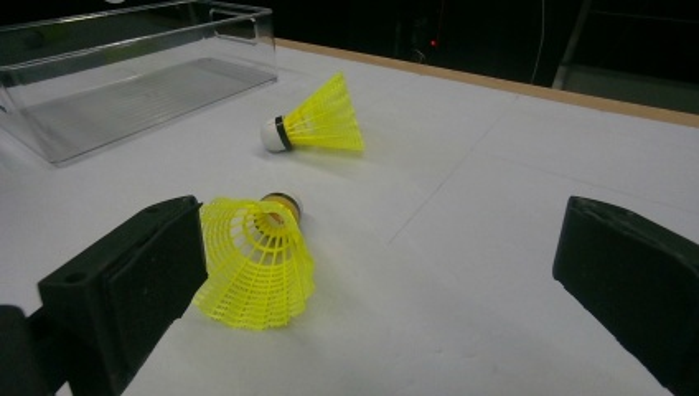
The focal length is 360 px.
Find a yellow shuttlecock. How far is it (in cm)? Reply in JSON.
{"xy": [319, 126], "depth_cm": 27.6}
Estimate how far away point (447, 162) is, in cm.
28.1
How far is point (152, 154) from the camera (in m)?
0.293
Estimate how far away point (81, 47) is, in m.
0.387
